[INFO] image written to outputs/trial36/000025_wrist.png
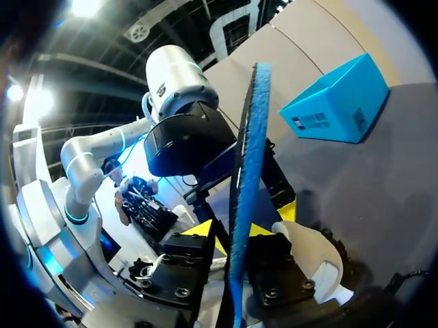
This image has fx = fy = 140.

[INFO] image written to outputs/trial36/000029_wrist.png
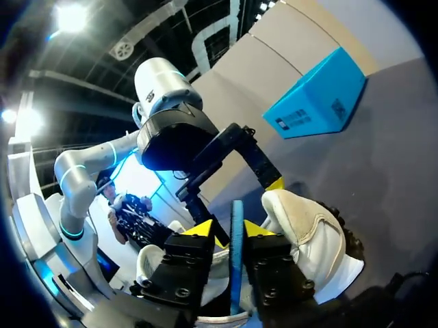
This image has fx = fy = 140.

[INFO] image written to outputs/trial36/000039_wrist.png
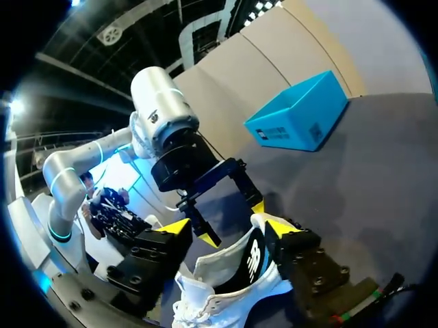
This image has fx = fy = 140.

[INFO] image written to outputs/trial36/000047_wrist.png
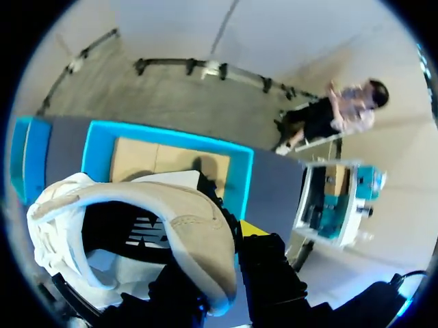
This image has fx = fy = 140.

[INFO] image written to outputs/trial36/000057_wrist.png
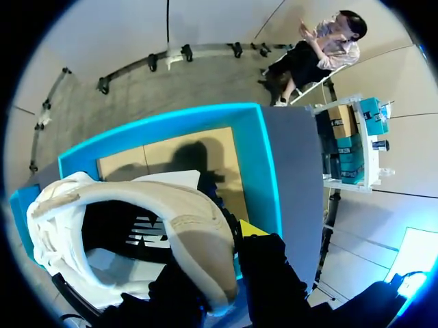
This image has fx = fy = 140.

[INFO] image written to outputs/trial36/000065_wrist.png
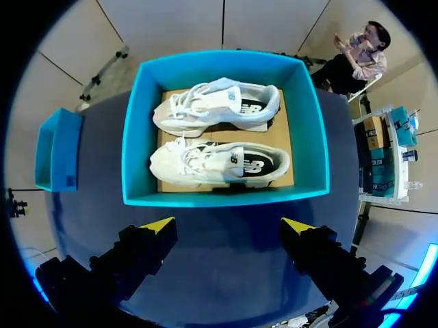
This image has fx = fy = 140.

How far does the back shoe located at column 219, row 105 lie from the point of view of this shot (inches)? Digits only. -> 9.9
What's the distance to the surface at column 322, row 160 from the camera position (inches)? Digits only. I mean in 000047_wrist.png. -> 66.7
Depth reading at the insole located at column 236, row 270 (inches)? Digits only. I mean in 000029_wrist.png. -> 3.2
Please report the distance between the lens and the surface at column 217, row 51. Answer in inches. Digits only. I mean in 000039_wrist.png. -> 60.2
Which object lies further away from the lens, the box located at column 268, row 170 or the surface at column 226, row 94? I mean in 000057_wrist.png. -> surface at column 226, row 94
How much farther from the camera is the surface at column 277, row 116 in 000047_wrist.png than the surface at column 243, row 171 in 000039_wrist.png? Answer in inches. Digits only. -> 48.5
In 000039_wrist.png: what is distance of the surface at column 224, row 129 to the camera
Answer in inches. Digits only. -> 73.0
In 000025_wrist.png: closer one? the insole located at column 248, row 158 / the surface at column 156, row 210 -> insole located at column 248, row 158
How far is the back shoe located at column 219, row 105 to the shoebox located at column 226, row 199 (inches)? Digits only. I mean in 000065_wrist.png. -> 6.7
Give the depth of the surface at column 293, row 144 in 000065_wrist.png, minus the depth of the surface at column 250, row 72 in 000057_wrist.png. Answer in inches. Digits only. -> -33.4
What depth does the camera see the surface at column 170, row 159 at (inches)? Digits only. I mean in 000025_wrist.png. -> 4.6
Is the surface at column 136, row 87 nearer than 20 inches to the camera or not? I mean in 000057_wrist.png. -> Nope
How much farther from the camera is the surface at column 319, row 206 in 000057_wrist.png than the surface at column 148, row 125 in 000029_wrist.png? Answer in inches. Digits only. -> 13.2
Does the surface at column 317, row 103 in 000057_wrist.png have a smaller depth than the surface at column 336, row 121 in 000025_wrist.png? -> Nope
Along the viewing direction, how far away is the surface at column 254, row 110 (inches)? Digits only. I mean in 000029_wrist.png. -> 70.6
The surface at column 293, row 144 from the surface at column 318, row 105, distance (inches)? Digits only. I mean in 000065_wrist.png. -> 5.2
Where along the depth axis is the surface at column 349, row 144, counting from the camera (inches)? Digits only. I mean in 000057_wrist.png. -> 35.5
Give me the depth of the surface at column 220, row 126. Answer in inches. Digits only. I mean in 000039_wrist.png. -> 72.3
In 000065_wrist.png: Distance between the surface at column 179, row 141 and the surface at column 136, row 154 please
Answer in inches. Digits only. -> 3.6
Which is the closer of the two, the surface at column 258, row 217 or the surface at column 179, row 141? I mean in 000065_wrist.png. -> surface at column 179, row 141
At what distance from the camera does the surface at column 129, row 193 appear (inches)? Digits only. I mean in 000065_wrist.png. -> 8.2
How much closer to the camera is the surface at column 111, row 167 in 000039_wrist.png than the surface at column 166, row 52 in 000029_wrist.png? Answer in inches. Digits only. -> 78.3
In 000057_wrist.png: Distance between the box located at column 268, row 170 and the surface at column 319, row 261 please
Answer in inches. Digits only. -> 95.2
